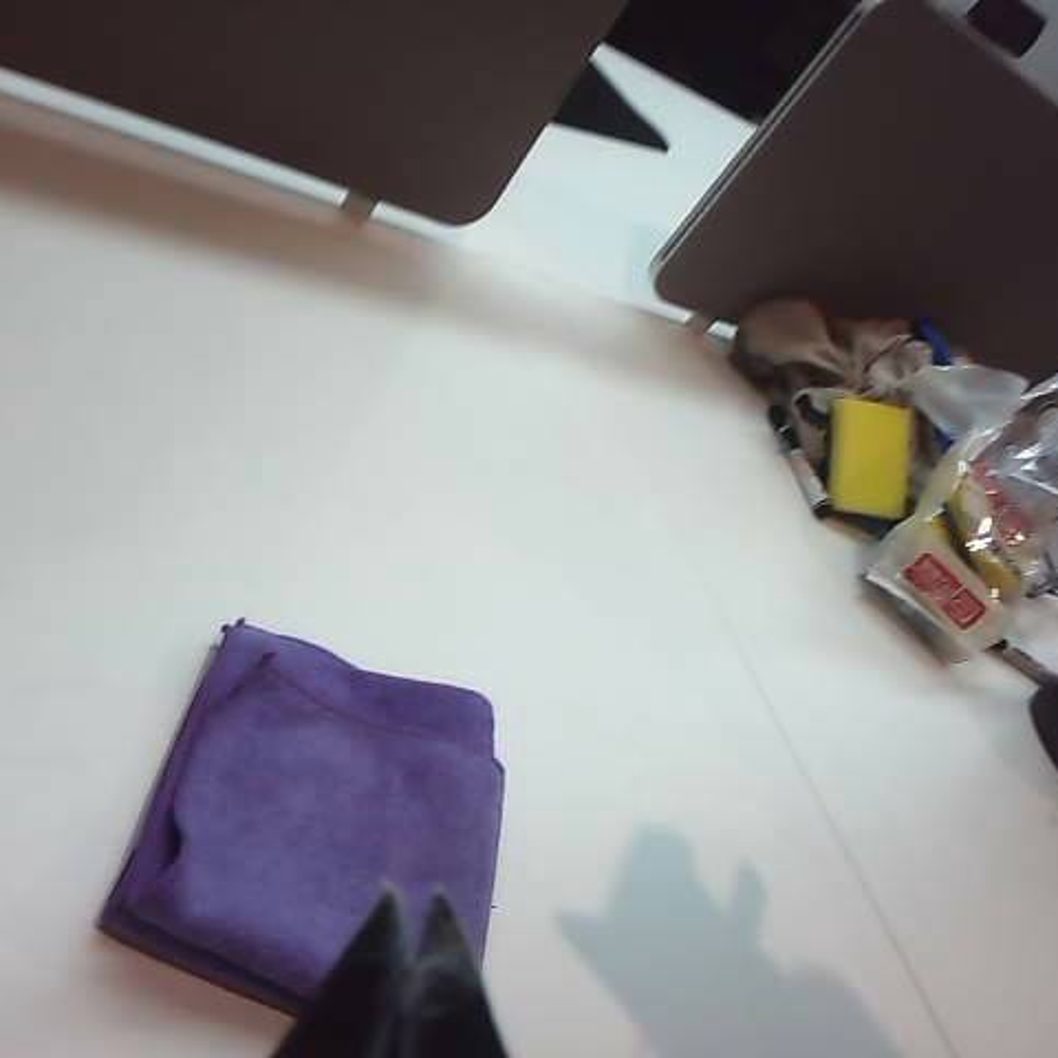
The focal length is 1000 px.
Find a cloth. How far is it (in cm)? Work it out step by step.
Location: (316, 805)
Endpoints: (155, 782), (493, 886)
Size in pixels = √((493 - 155)² + (886 - 782)²) = 354 px
Physical size ≈ 14.9 cm
Distance from the camera = focal length × physical size / size in pixels = 1000 × 14.9 / 354 = 42.1 cm
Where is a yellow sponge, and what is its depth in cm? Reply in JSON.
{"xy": [869, 450], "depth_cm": 92.0}
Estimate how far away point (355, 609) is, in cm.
52.4
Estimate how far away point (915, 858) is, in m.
0.66
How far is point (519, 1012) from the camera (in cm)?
42.9
